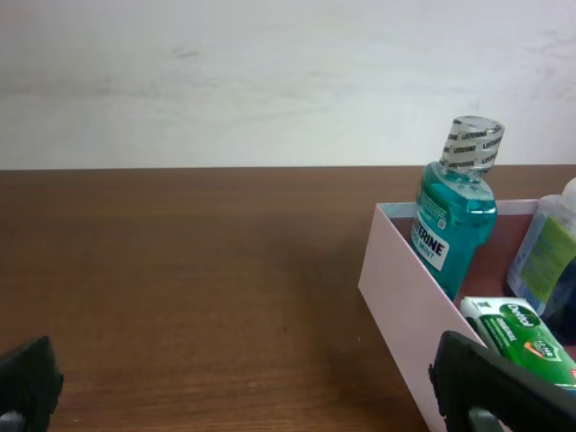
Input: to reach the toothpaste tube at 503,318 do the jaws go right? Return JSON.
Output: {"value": true}
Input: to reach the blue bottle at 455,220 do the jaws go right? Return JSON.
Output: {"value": true}
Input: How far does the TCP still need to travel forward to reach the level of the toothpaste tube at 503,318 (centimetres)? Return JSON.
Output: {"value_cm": 16.6}
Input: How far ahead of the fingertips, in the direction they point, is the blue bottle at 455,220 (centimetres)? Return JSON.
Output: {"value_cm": 16.3}
